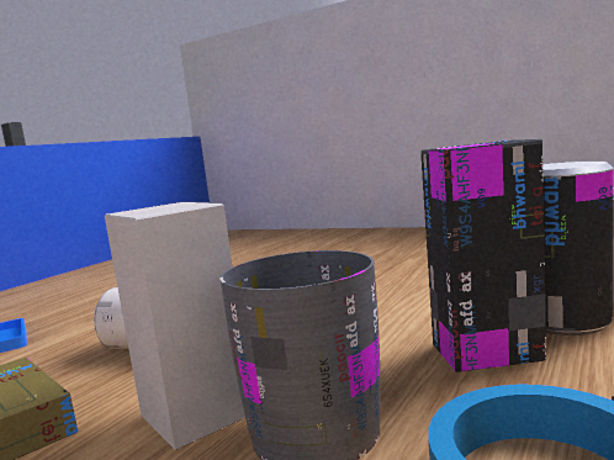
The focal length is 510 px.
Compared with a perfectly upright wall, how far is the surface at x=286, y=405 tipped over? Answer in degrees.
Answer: 3°.
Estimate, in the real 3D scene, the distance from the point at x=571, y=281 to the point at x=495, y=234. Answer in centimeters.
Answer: 8.8 cm.
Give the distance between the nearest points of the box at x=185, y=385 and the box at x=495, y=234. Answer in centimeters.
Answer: 13.4 cm.
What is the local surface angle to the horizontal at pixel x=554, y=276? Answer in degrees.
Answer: 90°.
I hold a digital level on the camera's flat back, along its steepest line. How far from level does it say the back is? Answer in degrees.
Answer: 81°.
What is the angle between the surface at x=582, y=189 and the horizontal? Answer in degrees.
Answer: 90°.
